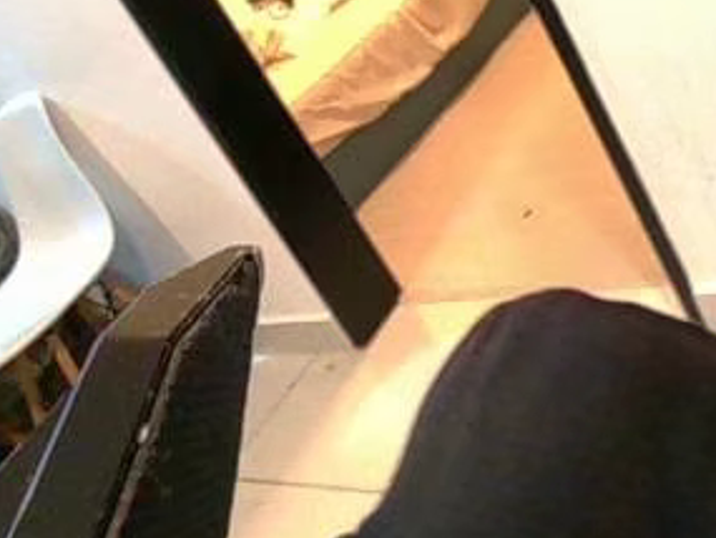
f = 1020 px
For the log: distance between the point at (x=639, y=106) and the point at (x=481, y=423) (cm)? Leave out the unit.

103.9

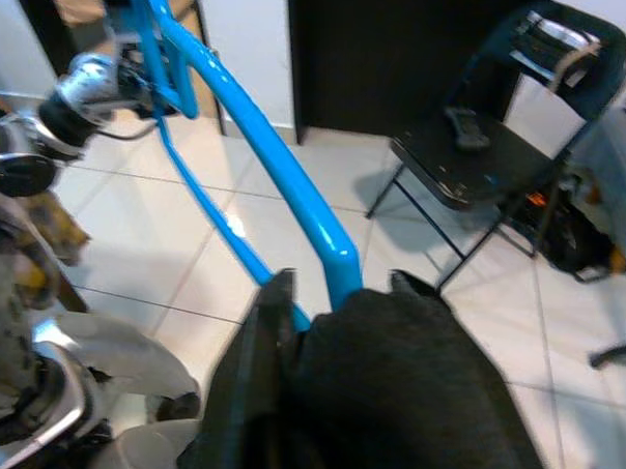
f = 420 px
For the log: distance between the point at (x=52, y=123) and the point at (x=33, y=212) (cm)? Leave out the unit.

61.0

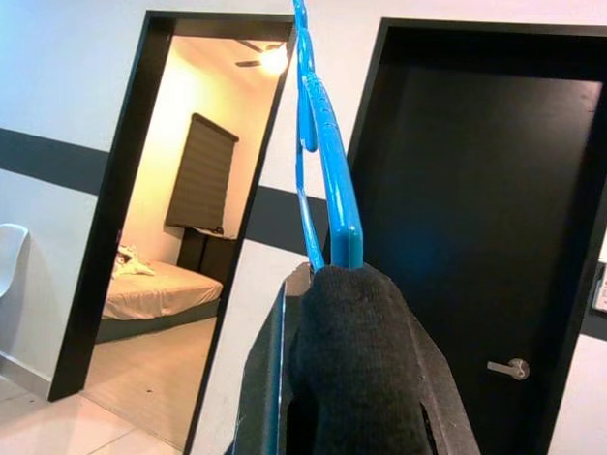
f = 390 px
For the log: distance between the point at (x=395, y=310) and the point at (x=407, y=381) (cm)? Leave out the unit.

1.3

